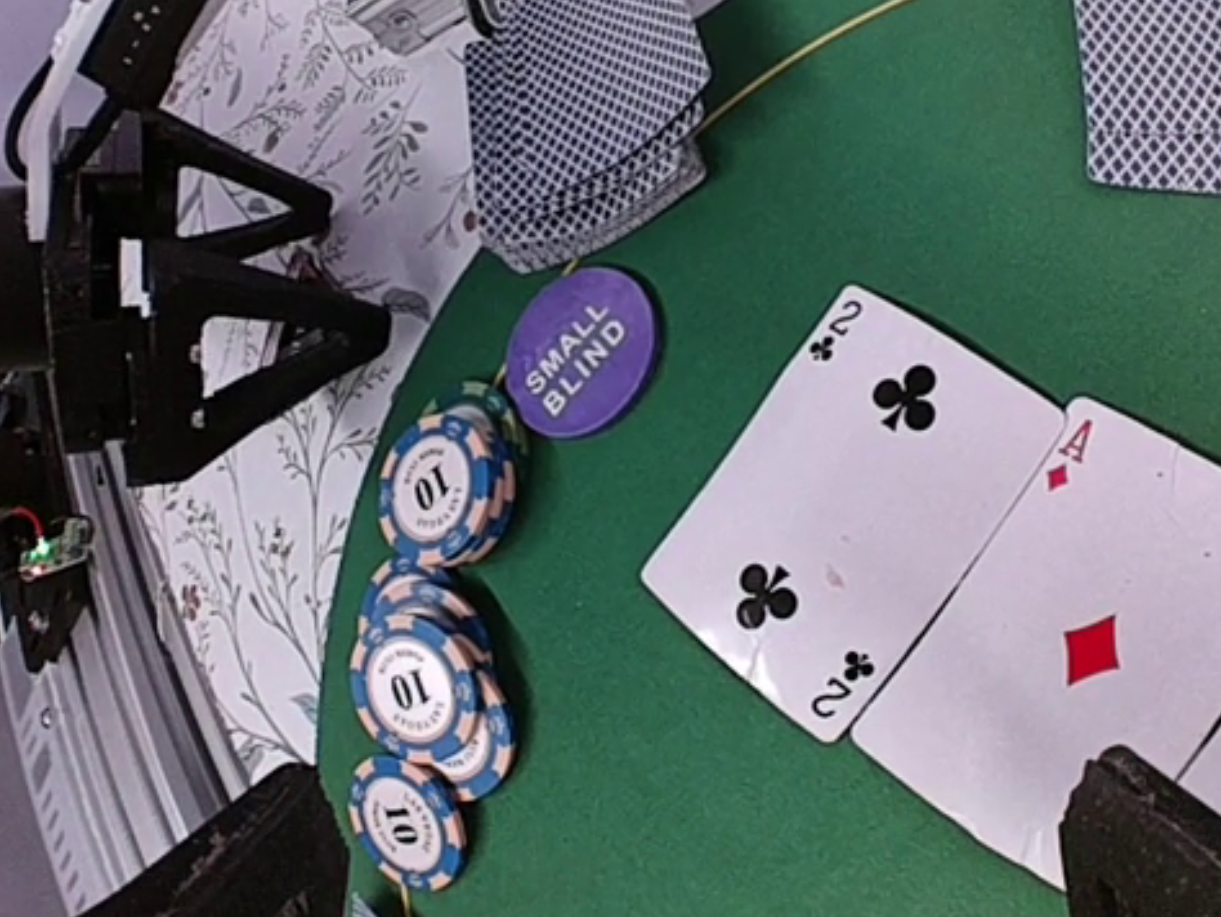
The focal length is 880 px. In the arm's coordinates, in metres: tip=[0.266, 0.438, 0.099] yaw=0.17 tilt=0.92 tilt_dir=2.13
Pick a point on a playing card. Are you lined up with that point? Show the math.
Playing card: at (1132, 591)
Going straight down, the gripper lands at: (888, 761)
Error right in the image ~ 0.050 m
Error up in the image ~ 0.028 m
Image right, in the arm's axes = (cos(yaw), sin(yaw)) = (cos(0.17), sin(0.17)) = (0.986, 0.169)
Image up, in the arm's axes = (-sin(yaw), cos(yaw)) = (-0.169, 0.986)
Move = error right * image right + error up * image up = 0.050 * (0.986, 0.169) + 0.028 * (-0.169, 0.986) = (0.045, 0.036) m
New position = tip + move = (0.266, 0.438) + (0.045, 0.036) = (0.311, 0.474) m
Length of the move = sqrt(0.045**2 + 0.036**2) = 0.058 m
Lined up (within 0.02 m)? 0.058 >= 0.02, so no
